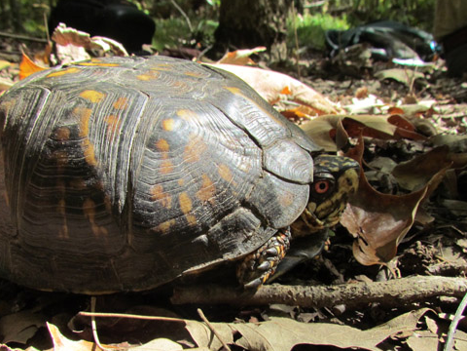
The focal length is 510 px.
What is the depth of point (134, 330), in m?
0.180
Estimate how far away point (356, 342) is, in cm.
16.2
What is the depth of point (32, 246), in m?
0.187
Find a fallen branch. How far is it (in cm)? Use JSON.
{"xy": [390, 296], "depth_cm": 17.5}
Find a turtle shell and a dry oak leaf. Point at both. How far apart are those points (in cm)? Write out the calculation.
Turtle shell: at (126, 176), depth ≈ 17.9 cm
Dry oak leaf: at (297, 333), depth ≈ 16.6 cm
Gap in the image plane ≈ 7.9 cm
Depth gap = 17.9 - 16.6 = 1.3 cm
Straight-line distance = sqrt(gap in the image plane^2 + depth gap^2) = sqrt(7.9^2 + 1.3^2) = 8.0 cm
